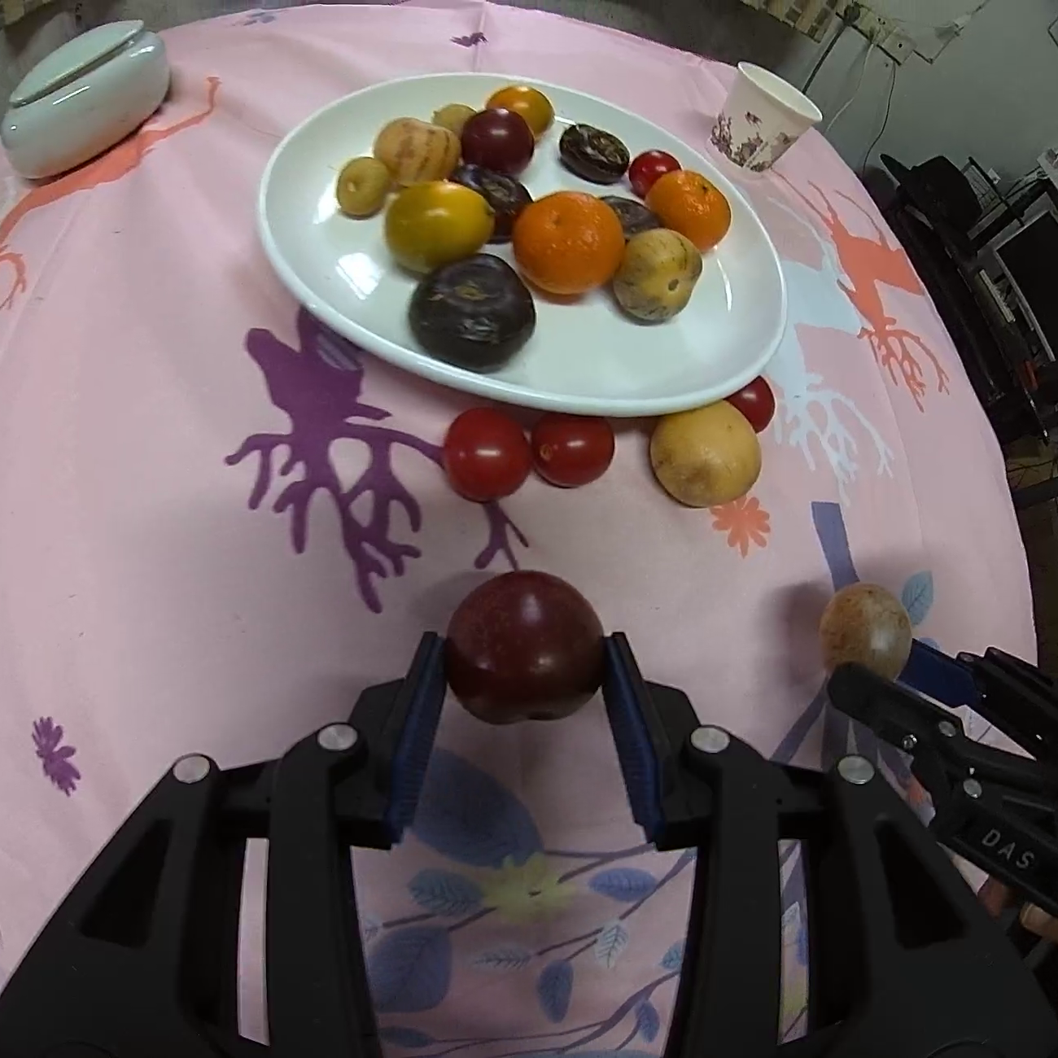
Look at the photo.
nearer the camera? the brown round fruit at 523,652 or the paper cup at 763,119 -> The brown round fruit is nearer.
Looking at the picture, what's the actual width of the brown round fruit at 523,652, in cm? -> Looks like 3.7 cm.
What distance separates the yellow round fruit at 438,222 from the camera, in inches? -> Around 6.3 in.
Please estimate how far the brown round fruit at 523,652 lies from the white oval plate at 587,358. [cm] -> 13.0 cm
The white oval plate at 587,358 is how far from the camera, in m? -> Looks like 0.194 m.
